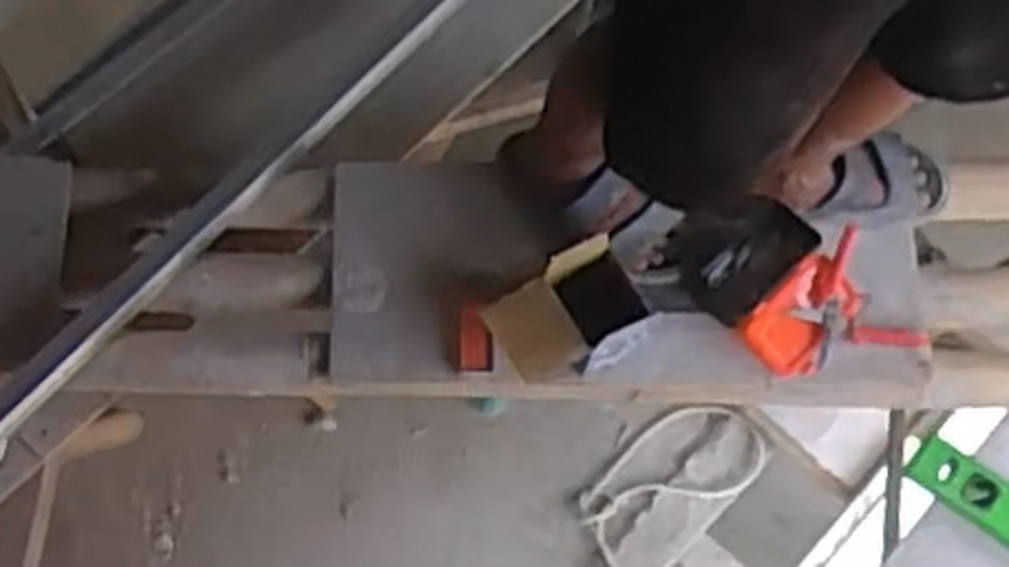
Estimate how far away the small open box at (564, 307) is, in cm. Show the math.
Endpoints: (503, 354), (623, 269)
True span ≈ 17.2 cm
Span in pixels = √((623 - 503)² + (354 - 269)²) = 147 px
Focal length ≈ 1270 px
Distance = focal length · true span / span in pixels = 1270 · 17.2 / 147 = 148.6 cm
